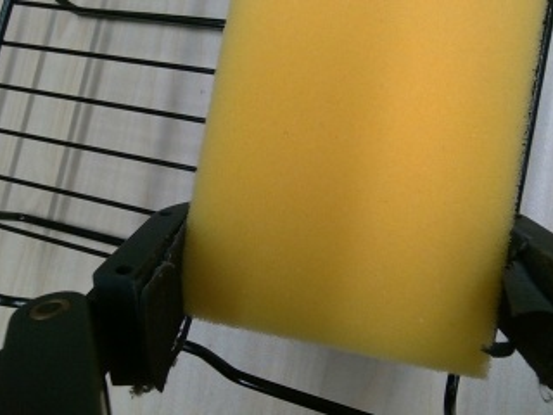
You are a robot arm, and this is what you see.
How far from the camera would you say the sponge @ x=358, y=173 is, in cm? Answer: 7.6 cm
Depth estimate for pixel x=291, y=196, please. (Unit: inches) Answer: 3.1 in
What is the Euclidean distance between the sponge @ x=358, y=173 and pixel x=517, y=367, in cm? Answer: 11.3 cm
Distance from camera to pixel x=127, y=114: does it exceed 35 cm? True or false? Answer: False
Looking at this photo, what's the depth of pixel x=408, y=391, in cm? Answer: 14.0 cm
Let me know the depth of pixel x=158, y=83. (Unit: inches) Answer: 7.2 in
